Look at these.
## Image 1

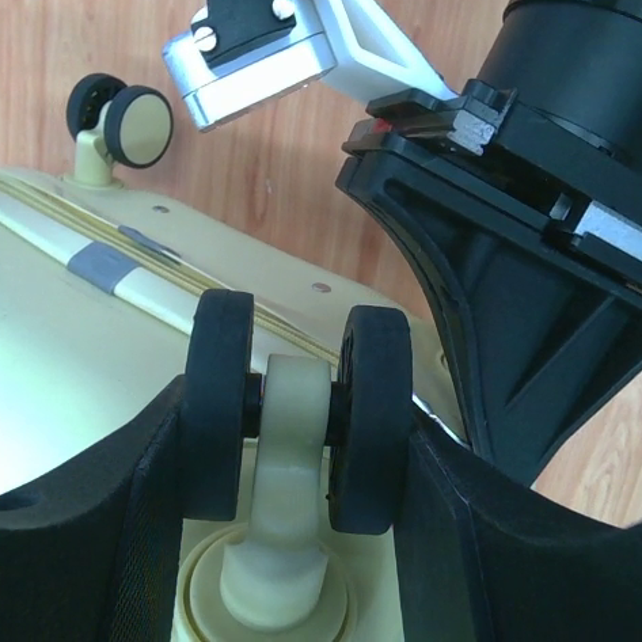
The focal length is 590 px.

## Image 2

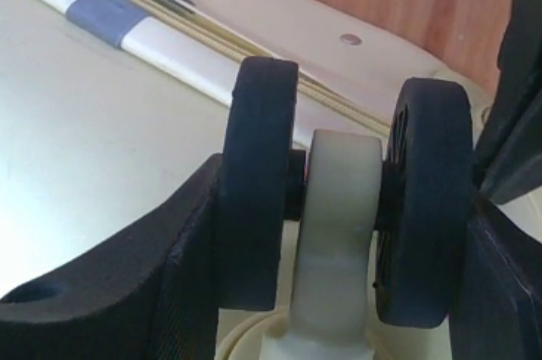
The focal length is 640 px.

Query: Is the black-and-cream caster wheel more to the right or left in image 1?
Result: left
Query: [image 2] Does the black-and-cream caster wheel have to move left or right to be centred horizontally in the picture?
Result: left
